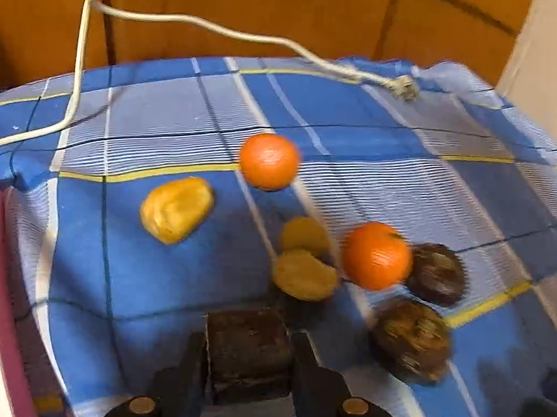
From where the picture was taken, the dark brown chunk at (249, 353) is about 11 centimetres away.
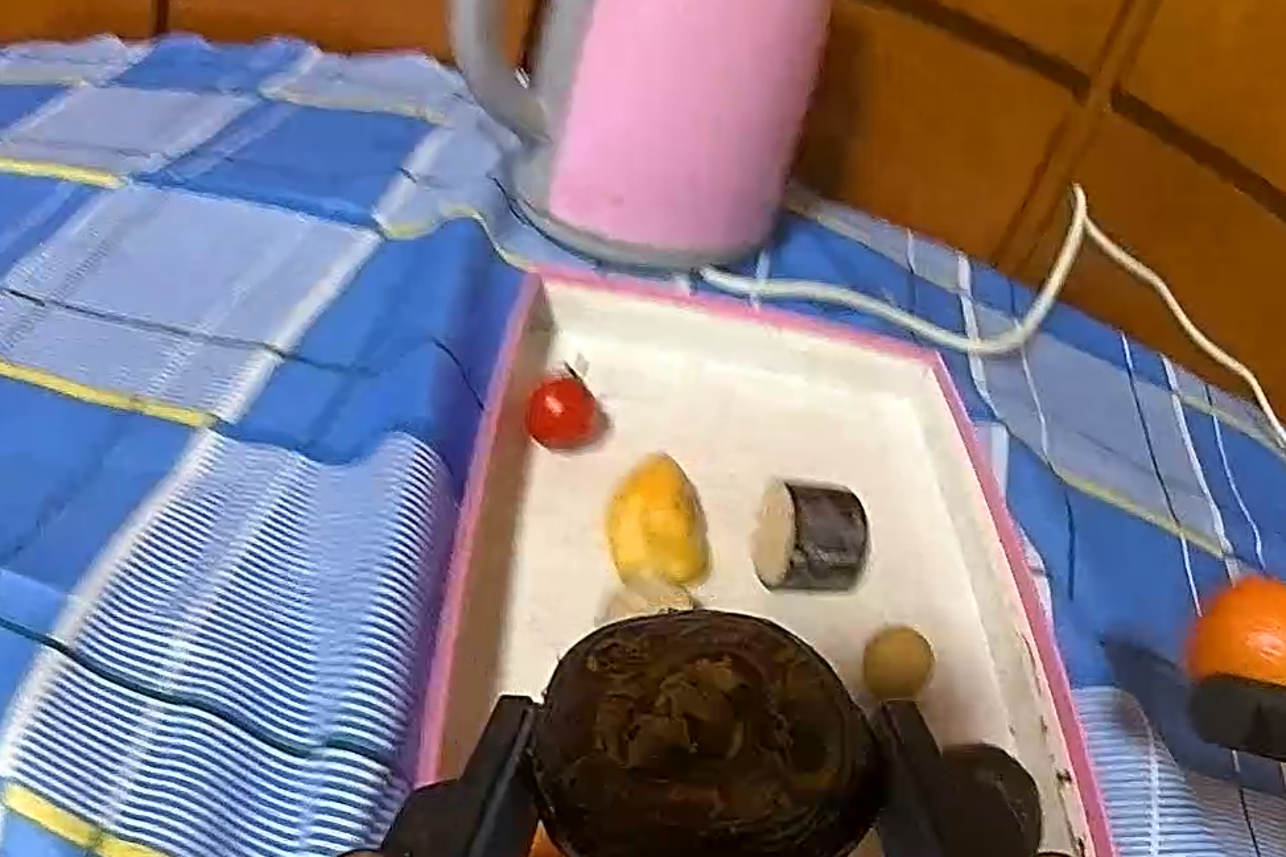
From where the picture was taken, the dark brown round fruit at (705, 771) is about 10 centimetres away.
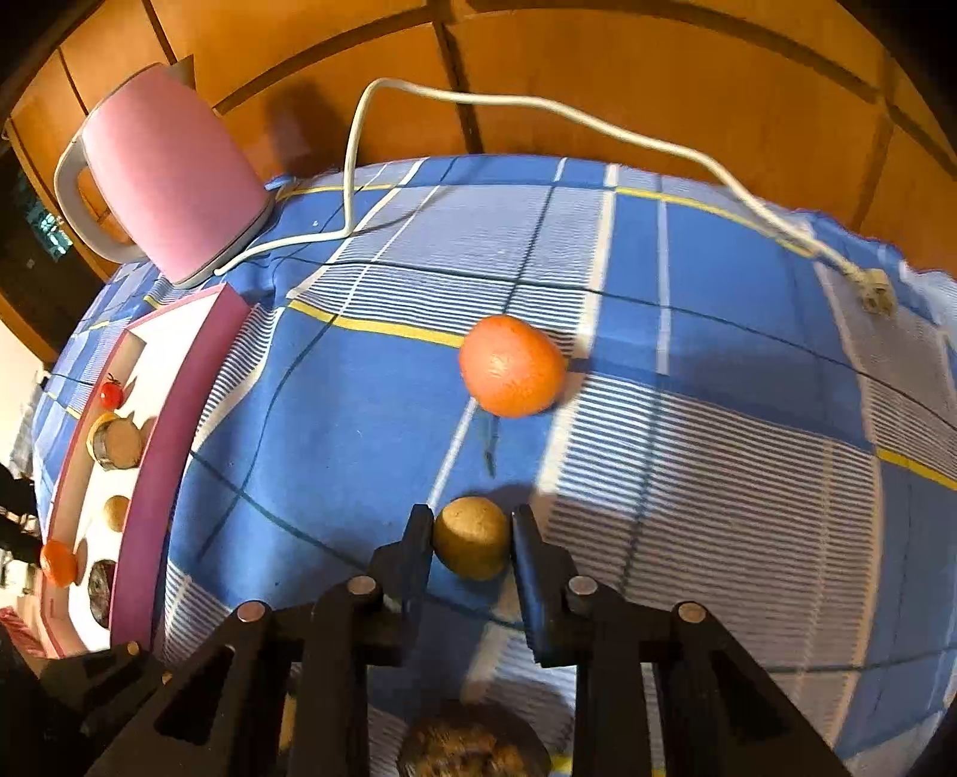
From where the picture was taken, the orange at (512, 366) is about 12 centimetres away.
